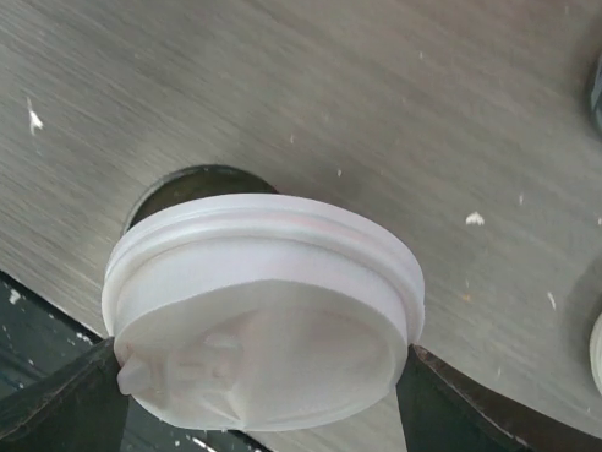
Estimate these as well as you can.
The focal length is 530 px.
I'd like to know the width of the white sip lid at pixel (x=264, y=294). 85 mm.
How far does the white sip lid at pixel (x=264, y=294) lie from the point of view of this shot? 119 mm.
